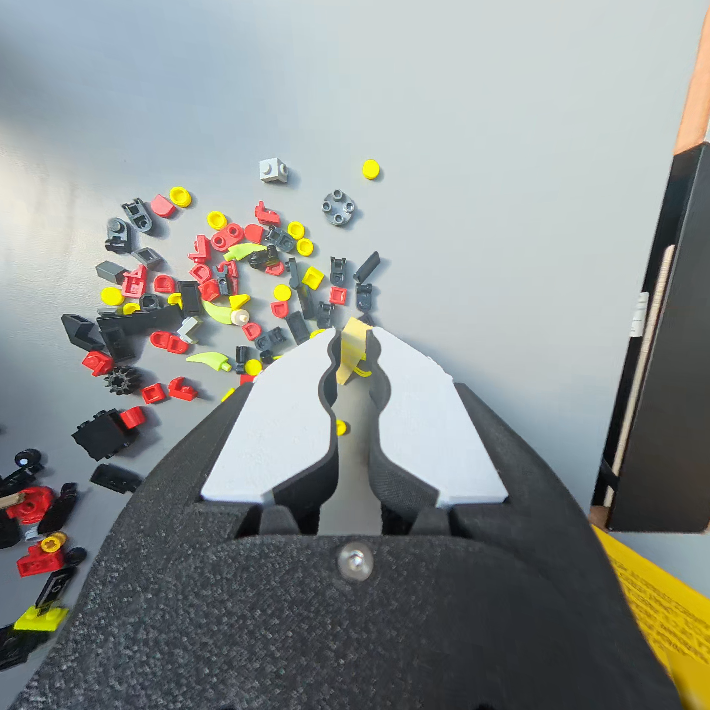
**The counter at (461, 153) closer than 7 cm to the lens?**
no

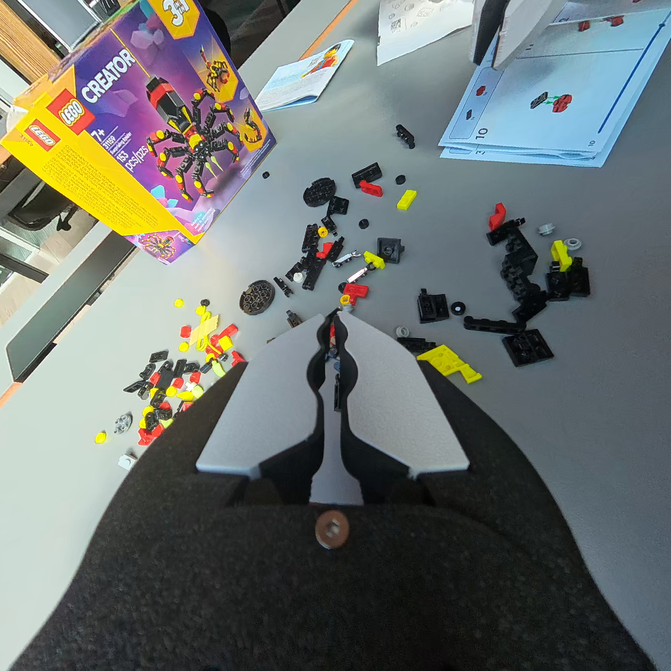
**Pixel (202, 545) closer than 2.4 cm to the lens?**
no

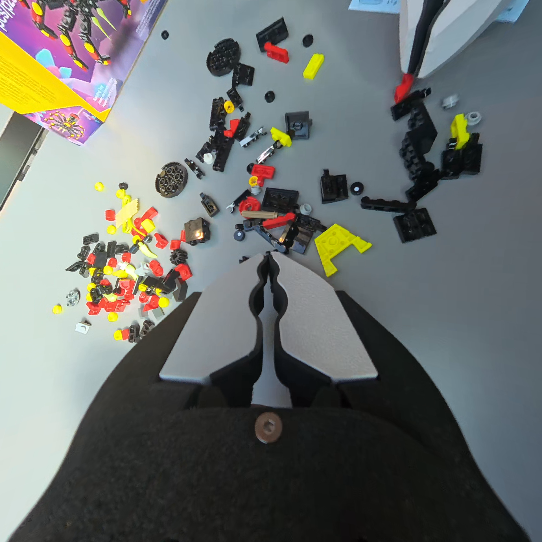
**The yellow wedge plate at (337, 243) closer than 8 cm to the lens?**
no

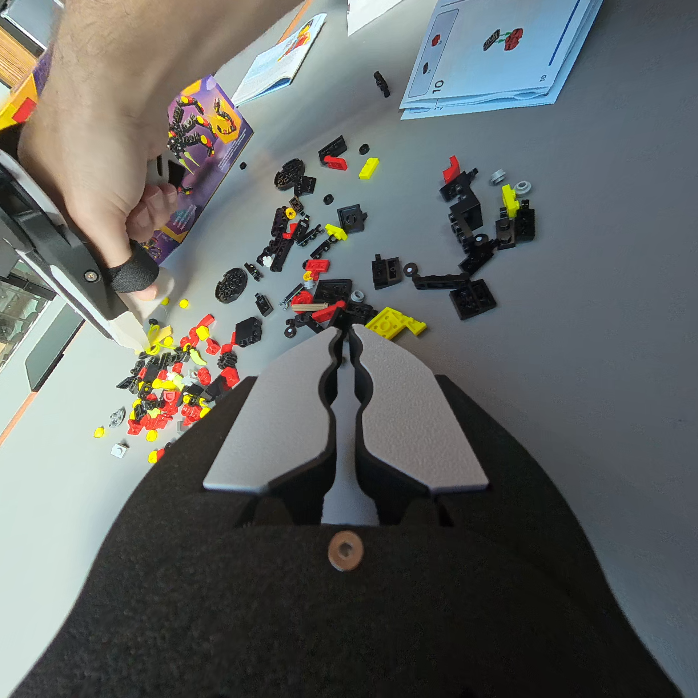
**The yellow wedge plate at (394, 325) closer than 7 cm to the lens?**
no

